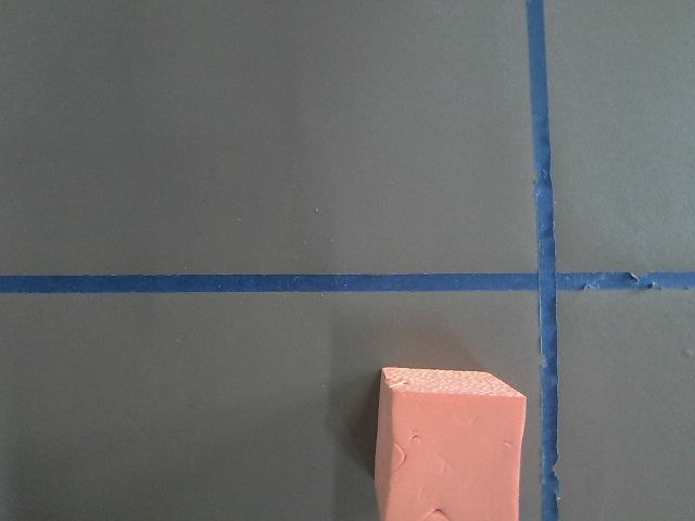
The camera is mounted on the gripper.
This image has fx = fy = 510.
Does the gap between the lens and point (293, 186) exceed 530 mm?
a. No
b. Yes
a
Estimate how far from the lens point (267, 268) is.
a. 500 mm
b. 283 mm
b
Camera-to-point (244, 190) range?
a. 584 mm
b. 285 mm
b
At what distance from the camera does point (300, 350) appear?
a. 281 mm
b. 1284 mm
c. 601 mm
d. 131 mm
a
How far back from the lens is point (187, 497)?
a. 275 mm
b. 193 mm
a
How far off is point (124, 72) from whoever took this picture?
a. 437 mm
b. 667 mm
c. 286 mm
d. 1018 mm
c
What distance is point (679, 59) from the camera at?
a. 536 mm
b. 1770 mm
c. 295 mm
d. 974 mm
c
